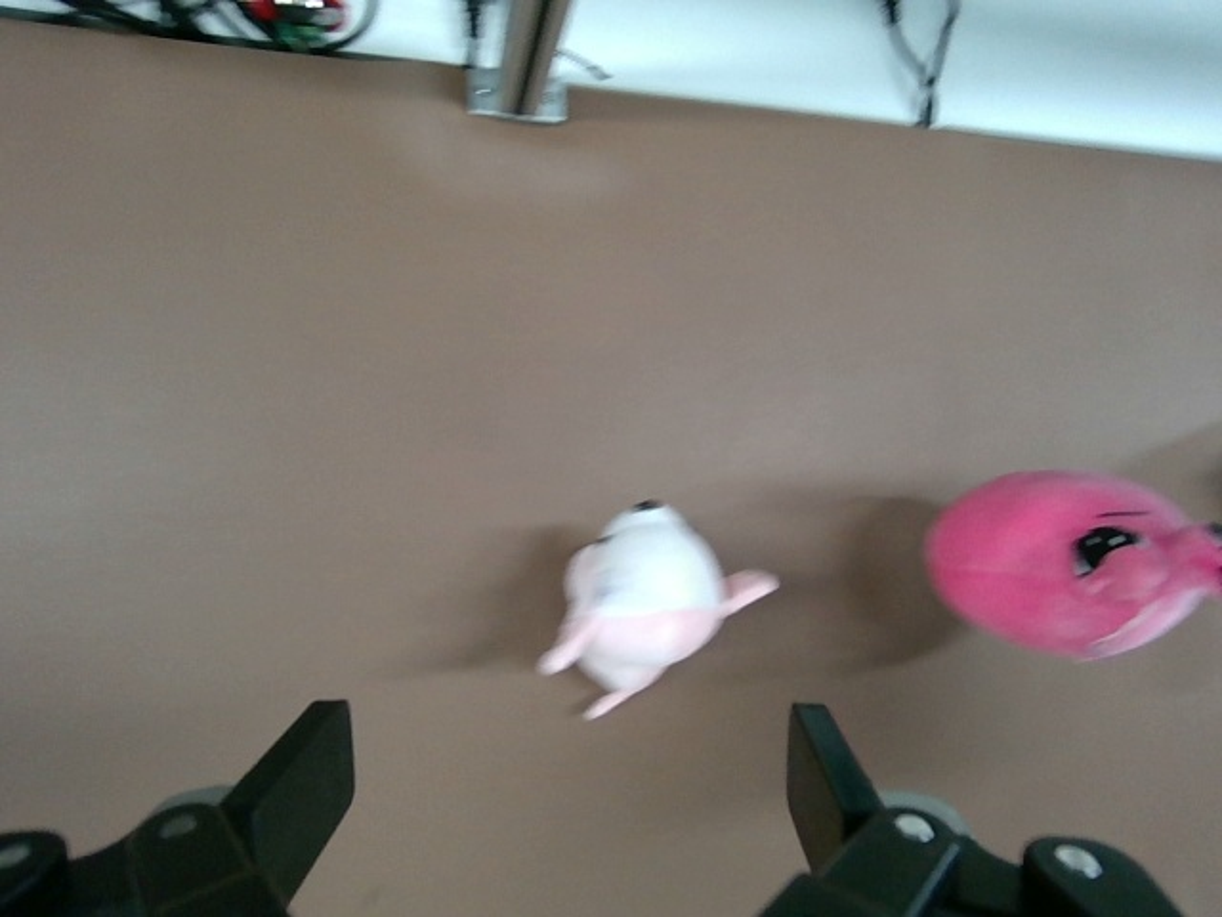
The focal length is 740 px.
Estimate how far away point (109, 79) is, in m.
0.565
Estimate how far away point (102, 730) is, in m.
0.540
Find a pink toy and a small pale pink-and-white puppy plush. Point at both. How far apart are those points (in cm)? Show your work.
Pink toy: pixel (1079, 564), depth: about 50.4 cm
Small pale pink-and-white puppy plush: pixel (652, 597), depth: about 48.3 cm
Difference in the image plane: about 29.5 cm
Depth difference = 50.4 - 48.3 = 2.1 cm
Distance = sqrt(difference in the image plane^2 + depth difference^2) = sqrt(29.5^2 + 2.1^2) = 29.6 cm
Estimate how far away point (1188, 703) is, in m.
0.791
